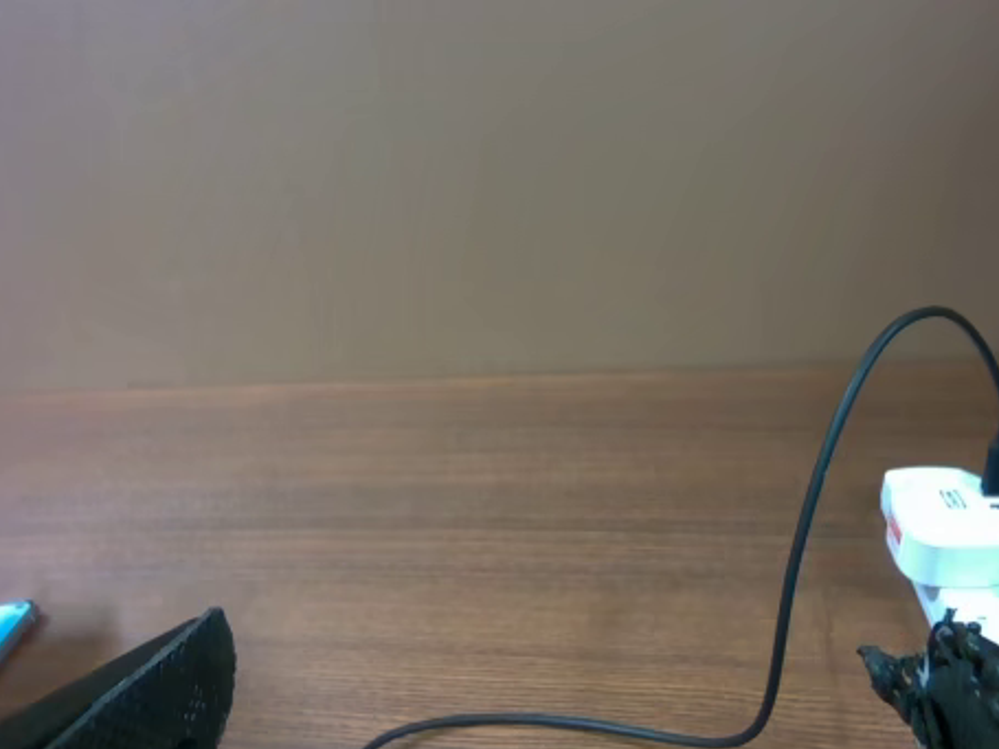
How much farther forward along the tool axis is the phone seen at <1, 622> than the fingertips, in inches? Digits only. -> 8.9
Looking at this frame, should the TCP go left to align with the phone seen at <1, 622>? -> yep
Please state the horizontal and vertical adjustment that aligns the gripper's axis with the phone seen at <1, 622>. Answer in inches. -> left by 12.6, down by 8.1
